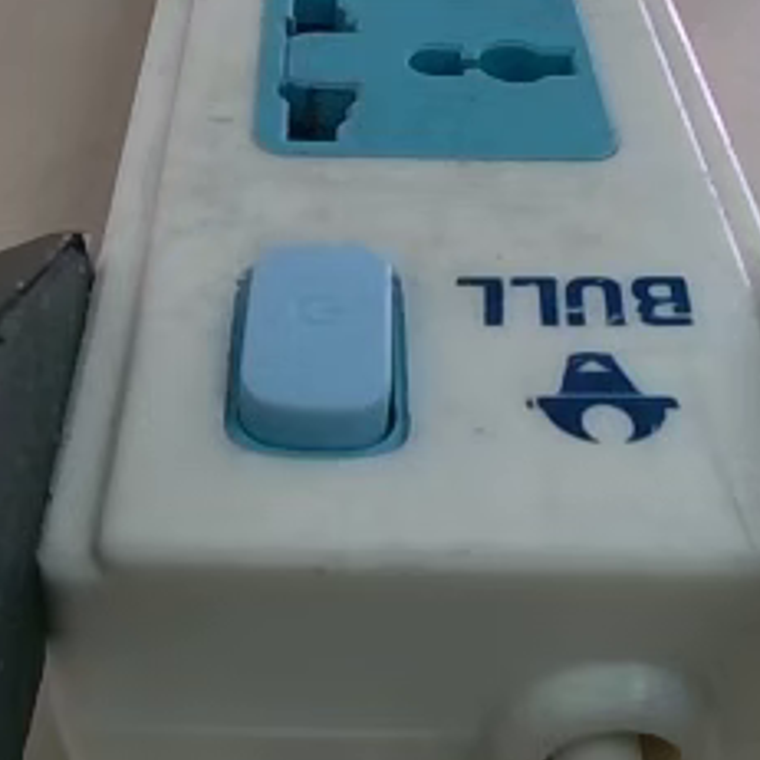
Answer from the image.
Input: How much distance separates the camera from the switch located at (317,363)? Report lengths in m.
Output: 0.090
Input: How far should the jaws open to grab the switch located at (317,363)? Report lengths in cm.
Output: 1.1
